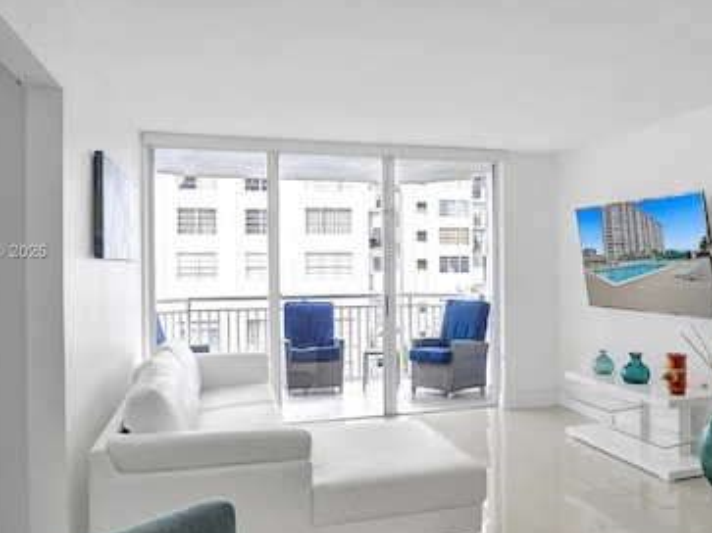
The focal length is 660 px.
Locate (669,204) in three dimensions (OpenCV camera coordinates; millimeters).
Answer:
(2165, -426, 4365)

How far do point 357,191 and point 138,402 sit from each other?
10.9 feet

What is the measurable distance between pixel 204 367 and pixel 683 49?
378cm

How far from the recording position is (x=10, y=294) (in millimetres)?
2455

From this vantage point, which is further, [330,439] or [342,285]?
[342,285]

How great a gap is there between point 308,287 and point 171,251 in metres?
1.16

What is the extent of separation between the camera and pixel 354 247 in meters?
5.94

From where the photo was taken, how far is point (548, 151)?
6.06 m

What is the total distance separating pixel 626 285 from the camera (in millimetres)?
4930

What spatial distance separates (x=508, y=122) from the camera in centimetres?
479

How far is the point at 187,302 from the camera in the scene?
5762 mm

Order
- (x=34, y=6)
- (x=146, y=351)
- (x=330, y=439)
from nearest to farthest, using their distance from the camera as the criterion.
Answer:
(x=34, y=6) < (x=330, y=439) < (x=146, y=351)

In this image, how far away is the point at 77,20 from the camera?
2.83m

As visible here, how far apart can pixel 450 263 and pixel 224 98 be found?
279cm

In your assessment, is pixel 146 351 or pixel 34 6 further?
pixel 146 351

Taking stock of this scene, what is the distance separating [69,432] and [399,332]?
12.3ft

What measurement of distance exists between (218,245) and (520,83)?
2996 mm

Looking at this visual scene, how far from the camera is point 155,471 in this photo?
2.86 metres

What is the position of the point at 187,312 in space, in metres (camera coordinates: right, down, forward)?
(-1.40, 0.39, 5.80)

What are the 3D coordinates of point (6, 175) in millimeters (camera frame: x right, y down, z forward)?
(-1222, -325, 2478)

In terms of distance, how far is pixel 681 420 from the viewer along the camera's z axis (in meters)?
4.41

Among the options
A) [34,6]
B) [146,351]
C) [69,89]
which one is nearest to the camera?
[34,6]

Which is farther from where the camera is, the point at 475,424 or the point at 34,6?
the point at 475,424
